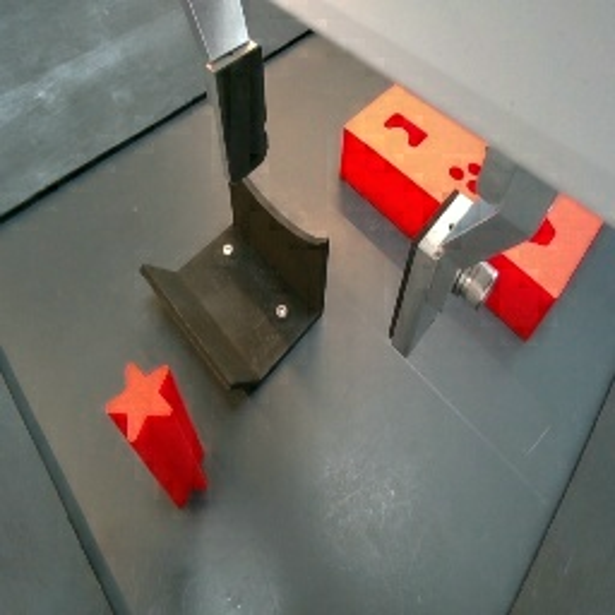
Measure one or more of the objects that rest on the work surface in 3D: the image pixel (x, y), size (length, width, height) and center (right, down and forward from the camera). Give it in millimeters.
- red star-shaped block: [150, 414], [34, 32, 101], [-88, 67, 235] mm
- black plastic holder: [258, 287], [118, 106, 62], [-63, -16, 318] mm

